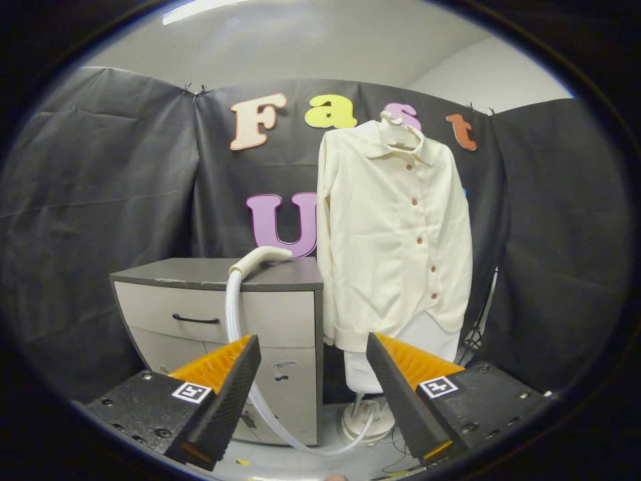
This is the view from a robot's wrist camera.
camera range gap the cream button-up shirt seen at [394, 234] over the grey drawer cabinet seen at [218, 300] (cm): 9.5
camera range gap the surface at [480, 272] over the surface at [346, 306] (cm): 46.4
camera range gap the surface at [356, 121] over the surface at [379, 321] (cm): 38.2
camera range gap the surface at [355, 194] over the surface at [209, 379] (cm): 38.8
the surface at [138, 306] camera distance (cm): 36.4
